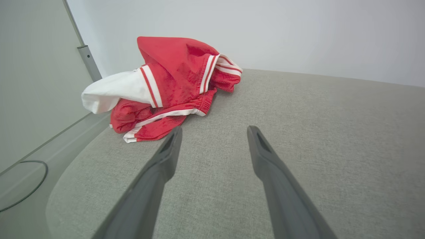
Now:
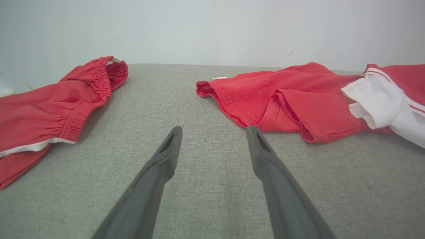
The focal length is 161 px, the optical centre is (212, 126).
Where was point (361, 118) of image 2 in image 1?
out of view
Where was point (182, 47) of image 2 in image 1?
[256, 54]
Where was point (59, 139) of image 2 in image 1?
[197, 110]
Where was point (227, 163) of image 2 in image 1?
[325, 146]
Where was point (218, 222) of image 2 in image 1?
[325, 185]
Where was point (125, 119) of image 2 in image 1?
[233, 105]
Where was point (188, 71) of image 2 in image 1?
[271, 75]
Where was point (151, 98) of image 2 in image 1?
[248, 93]
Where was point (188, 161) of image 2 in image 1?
[293, 141]
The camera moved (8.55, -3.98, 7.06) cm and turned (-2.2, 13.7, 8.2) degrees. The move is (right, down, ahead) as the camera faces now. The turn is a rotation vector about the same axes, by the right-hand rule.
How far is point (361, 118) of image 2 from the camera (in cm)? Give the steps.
In image 1: out of view, so can't triangulate
Estimated depth ~ 20.4 cm
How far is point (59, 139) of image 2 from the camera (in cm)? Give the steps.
In image 1: (197, 110)
Lens distortion: too large to triangulate
Estimated depth ~ 17.4 cm
